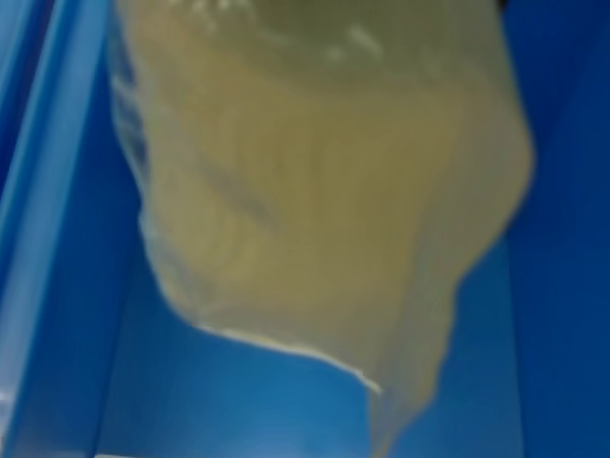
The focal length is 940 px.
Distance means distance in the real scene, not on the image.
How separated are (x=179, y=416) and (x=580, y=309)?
12.9cm

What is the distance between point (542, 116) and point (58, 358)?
0.188 meters

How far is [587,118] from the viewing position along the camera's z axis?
291mm

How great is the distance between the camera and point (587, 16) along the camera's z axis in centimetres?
28.6

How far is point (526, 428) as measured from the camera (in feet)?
1.039

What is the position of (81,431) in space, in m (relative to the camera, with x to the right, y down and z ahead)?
(-0.061, 0.055, 0.260)

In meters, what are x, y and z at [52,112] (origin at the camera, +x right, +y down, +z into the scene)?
(-0.056, -0.026, 0.209)

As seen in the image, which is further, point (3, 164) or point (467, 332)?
point (467, 332)

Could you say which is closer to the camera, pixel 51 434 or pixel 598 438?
pixel 51 434

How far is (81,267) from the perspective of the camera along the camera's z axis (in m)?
0.226

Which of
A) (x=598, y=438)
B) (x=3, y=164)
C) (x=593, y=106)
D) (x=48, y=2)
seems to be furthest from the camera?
(x=593, y=106)

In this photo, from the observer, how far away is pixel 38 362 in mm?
188

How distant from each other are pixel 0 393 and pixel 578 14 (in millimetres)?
202

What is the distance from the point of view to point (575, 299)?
11.29 inches

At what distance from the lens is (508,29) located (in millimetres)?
296

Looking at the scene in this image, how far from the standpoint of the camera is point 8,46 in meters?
0.210

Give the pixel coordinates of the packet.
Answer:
[322, 130]

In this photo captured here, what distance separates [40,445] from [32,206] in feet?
0.164
